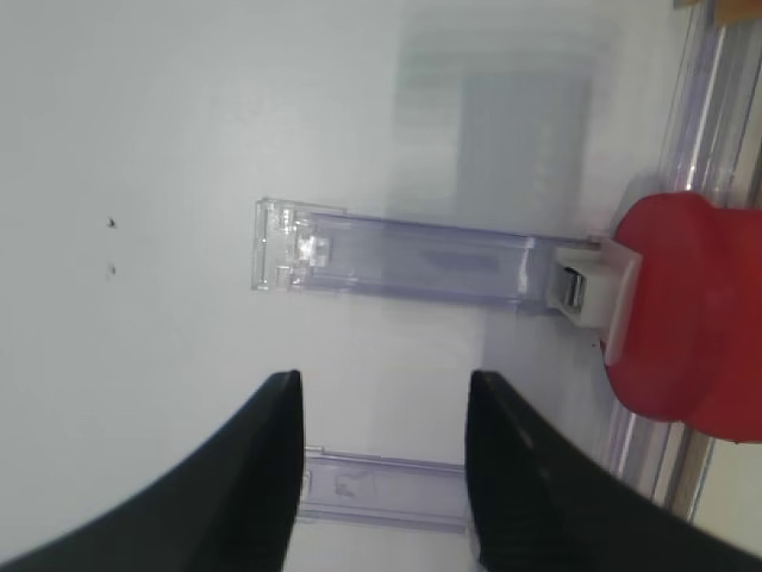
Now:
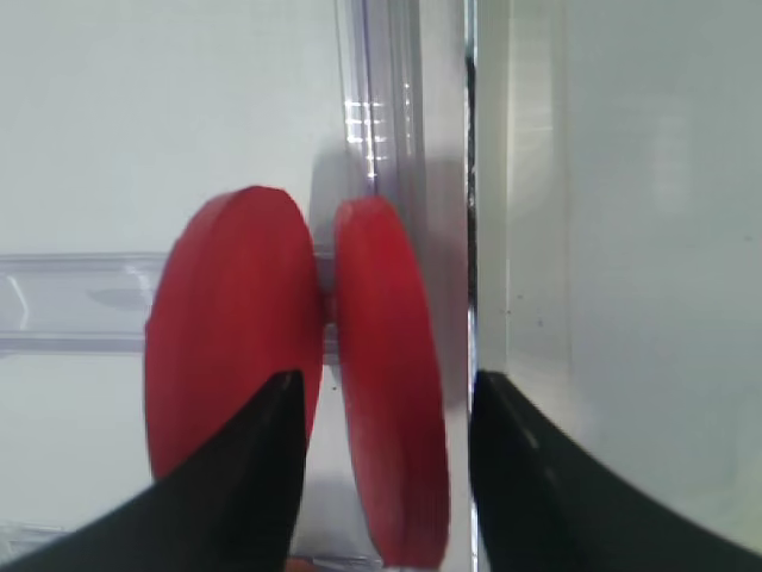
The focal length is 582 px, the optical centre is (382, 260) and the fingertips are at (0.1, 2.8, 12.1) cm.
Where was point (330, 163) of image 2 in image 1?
[643, 181]
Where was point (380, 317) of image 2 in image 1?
out of view
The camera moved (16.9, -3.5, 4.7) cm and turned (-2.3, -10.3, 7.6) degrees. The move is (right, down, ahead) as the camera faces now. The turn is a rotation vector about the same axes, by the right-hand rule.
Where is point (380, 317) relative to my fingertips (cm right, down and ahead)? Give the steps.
In image 1: out of view, so can't triangulate
Depth: about 10.5 cm
Right of the camera = (x - centre x) * depth / focal length = (380 - 382) * 10.5 / 582 = 0.0 cm
Down from the camera = (y - centre y) * depth / focal length = (317 - 260) * 10.5 / 582 = 1.0 cm
Offset = (right, down, depth) - fingertips = (0.0, 1.0, 10.5) - (0.1, 2.8, 12.1) = (-0.1, -1.8, -1.6) cm
Between the fingers? no
